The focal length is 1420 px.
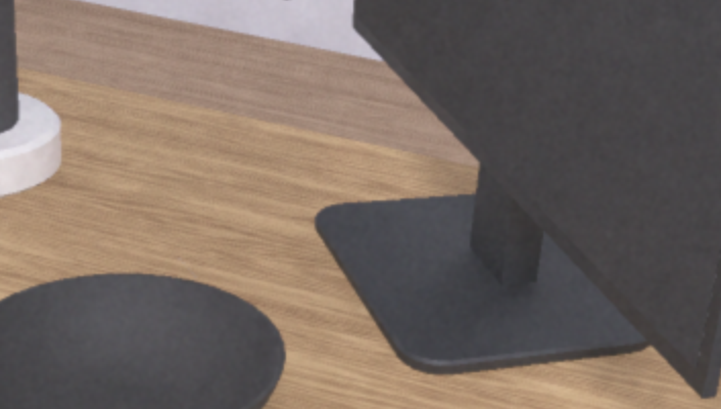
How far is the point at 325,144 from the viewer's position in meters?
1.126

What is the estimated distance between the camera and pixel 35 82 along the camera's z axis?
1199 millimetres

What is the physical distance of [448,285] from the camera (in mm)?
905

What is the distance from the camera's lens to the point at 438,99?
966mm

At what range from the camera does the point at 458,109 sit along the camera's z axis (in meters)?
0.932
